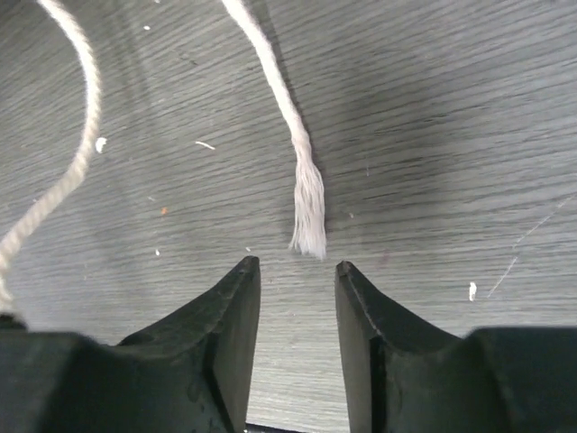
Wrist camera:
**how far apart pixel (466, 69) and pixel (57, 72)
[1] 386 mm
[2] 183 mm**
2

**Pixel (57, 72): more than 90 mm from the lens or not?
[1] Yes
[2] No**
1

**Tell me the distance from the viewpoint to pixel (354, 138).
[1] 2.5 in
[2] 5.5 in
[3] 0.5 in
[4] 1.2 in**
2

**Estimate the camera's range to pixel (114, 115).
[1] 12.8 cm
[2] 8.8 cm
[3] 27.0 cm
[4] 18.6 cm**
4

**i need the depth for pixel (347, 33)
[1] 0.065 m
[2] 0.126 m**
2

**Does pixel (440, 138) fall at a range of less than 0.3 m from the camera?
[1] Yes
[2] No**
1

